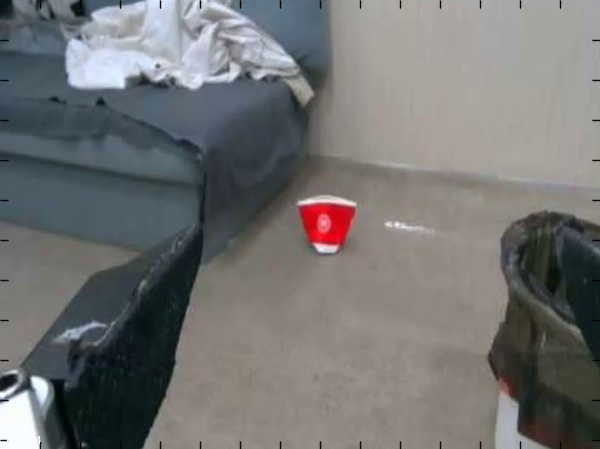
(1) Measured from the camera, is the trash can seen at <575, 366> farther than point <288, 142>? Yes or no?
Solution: no
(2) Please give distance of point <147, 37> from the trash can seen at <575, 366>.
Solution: 1.22 m
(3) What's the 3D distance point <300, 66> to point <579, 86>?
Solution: 0.92 m
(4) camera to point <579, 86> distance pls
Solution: 1.34 m
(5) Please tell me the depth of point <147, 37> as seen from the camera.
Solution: 1.27 m
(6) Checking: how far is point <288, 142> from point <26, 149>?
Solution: 0.68 m
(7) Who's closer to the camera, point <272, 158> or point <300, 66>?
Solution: point <272, 158>
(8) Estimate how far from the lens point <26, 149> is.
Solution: 1.11 m
